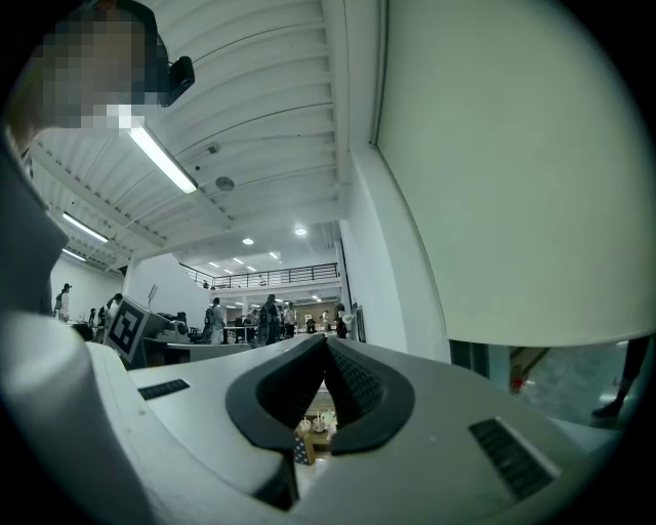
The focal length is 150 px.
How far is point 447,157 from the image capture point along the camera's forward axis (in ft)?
1.410

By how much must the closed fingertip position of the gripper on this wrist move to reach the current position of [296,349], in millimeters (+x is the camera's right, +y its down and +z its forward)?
(-10, 0, -21)

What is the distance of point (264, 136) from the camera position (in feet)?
3.848

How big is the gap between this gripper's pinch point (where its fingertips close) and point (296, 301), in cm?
419.2

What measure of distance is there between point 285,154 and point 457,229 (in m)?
1.630

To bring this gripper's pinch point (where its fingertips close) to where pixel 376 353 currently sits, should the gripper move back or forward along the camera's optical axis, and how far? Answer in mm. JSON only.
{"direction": "back", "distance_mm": 26}

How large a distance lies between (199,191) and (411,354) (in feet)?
8.448

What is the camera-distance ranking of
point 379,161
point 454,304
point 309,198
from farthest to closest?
point 309,198
point 379,161
point 454,304

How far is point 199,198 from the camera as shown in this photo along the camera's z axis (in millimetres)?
1592

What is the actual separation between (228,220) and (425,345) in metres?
2.758

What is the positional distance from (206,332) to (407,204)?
14.885ft

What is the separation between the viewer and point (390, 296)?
32.11 inches

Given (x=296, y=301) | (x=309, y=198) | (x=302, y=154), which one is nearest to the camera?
(x=302, y=154)

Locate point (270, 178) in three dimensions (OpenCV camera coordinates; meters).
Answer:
(-0.657, -0.980, 1.660)

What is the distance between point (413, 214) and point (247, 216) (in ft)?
7.504

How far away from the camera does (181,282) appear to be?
11.883 ft

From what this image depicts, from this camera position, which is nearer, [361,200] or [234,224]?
[361,200]

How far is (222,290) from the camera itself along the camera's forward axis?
160.65 inches

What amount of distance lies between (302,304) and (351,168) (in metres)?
3.461

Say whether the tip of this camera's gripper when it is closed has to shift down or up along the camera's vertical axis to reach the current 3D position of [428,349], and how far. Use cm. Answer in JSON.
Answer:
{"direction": "down", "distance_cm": 36.3}

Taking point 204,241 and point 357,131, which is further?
point 204,241

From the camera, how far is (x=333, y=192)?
200.7 cm

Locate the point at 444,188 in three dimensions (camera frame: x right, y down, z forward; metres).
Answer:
(0.484, -0.297, 0.503)

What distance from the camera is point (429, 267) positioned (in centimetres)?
71.7

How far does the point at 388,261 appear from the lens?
0.776 metres

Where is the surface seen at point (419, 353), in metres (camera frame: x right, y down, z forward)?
(0.442, 0.431, 0.595)

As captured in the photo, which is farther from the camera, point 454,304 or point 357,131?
point 357,131
